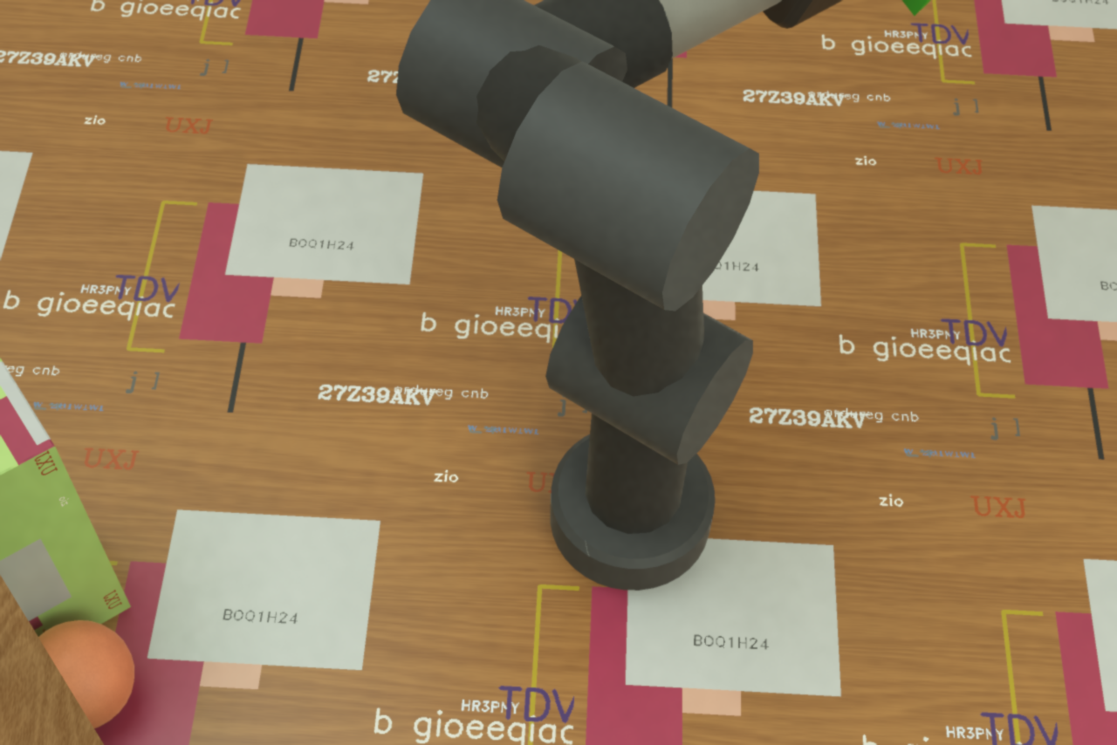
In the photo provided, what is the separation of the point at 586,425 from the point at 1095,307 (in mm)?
334

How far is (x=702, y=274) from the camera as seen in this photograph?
0.626 metres

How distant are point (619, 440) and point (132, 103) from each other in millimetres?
479

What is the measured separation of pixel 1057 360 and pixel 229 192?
0.535 metres

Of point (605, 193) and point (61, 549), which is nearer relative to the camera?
point (605, 193)

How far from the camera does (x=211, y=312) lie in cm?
98.6

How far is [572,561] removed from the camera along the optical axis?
0.887m

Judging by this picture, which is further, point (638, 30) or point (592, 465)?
point (592, 465)

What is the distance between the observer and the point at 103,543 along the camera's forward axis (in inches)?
35.37

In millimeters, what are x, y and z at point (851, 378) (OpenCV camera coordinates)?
(178, 3, 971)

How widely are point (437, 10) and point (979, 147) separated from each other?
1.701ft

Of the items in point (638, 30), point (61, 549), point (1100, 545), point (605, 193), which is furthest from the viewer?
point (1100, 545)

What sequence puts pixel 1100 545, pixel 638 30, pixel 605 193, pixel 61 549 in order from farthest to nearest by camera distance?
pixel 1100 545 > pixel 61 549 > pixel 638 30 > pixel 605 193

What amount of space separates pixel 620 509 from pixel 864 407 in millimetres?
193

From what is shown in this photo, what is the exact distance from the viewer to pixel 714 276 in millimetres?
1011

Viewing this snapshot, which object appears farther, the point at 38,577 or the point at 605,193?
the point at 38,577

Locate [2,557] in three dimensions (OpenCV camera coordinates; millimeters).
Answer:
(-268, 89, 769)

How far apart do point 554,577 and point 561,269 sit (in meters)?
0.215

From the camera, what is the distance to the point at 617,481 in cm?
82.8

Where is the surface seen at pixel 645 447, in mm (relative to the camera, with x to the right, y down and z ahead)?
(43, 37, 793)

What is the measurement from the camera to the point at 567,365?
29.91 inches

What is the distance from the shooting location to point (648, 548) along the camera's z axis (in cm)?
86.6

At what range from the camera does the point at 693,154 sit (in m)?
0.582
